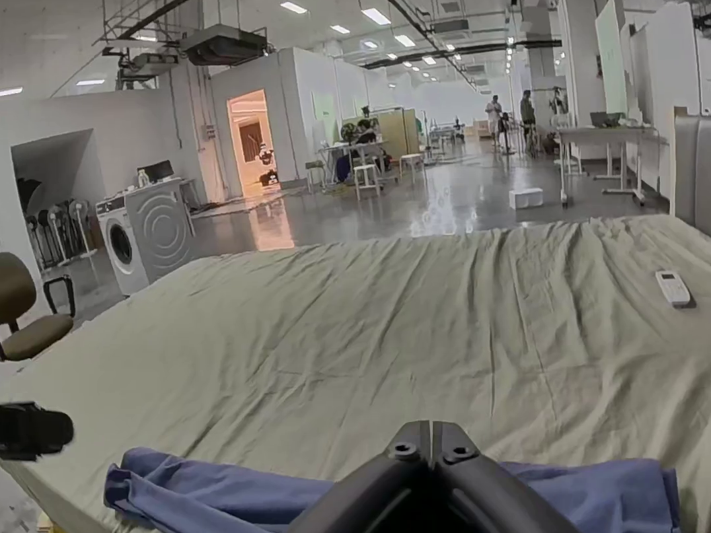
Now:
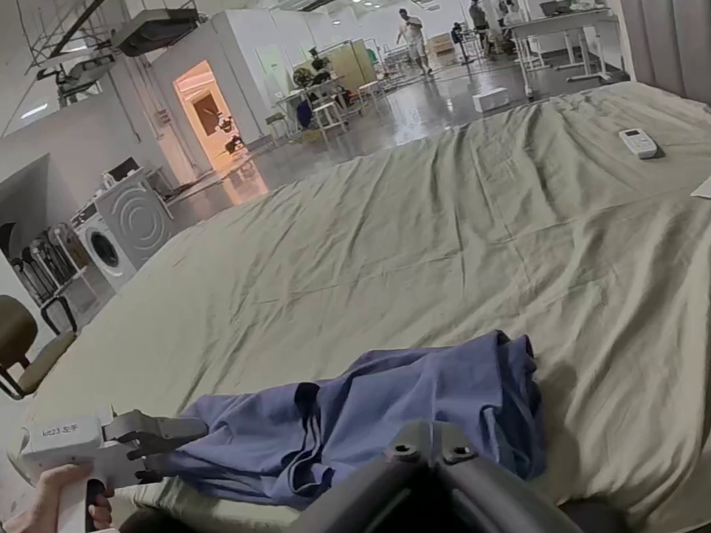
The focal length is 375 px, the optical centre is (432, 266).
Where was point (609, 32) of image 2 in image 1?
[651, 151]
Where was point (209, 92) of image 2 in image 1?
[258, 121]
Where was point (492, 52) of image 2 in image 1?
[533, 148]
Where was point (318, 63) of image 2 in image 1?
[366, 122]
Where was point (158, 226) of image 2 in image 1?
[179, 238]
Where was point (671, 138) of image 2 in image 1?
[703, 287]
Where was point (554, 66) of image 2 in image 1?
[591, 174]
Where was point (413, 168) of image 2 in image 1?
[451, 266]
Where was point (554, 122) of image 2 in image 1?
[594, 248]
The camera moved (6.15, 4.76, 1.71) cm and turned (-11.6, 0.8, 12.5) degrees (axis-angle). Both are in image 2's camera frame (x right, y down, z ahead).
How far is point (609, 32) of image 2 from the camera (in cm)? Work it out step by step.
In image 1: (651, 151)
Lens distortion: too large to triangulate
Depth by eye ≈ 290.6 cm
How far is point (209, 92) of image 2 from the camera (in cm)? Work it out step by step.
In image 1: (258, 121)
Lens distortion: too large to triangulate
Depth by eye ≈ 594.7 cm
